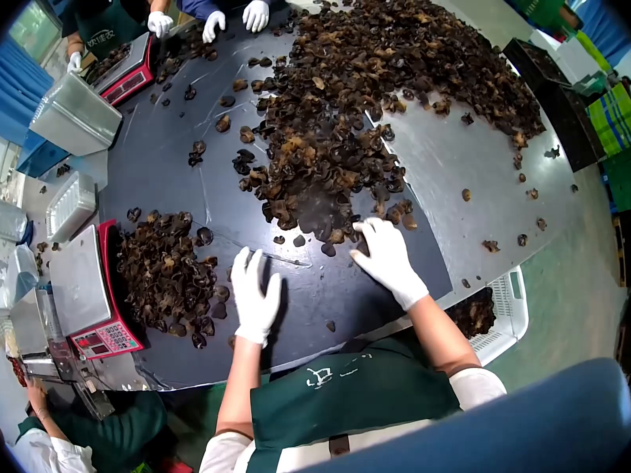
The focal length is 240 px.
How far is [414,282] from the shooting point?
374mm

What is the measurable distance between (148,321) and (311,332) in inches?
15.07

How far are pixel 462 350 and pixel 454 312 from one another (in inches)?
25.19

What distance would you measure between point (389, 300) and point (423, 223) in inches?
6.78

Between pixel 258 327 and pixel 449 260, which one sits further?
pixel 449 260

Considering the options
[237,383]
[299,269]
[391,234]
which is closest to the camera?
[237,383]

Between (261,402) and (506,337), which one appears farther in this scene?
(506,337)

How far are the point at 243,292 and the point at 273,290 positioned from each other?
52 mm

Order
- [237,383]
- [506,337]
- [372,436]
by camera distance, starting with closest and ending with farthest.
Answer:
[372,436]
[237,383]
[506,337]

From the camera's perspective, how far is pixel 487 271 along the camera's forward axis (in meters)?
0.455

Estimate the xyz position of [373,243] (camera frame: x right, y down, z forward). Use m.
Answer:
(0.100, 0.012, 0.411)

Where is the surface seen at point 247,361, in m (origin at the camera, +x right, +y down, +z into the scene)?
(-0.113, 0.206, 0.351)

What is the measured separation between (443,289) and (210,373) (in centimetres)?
54.0

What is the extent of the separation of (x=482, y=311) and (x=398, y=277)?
0.764 meters

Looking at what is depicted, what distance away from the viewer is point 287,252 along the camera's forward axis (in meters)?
0.466

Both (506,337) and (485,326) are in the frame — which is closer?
(506,337)

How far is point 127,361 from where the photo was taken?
17.00 inches

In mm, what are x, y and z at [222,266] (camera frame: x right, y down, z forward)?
(-186, 59, 460)

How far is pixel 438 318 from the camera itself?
34.1cm

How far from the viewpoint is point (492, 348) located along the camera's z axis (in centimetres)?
68.7

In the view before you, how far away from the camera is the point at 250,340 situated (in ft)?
1.180

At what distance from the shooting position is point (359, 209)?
47.6cm

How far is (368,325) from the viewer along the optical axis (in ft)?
1.479
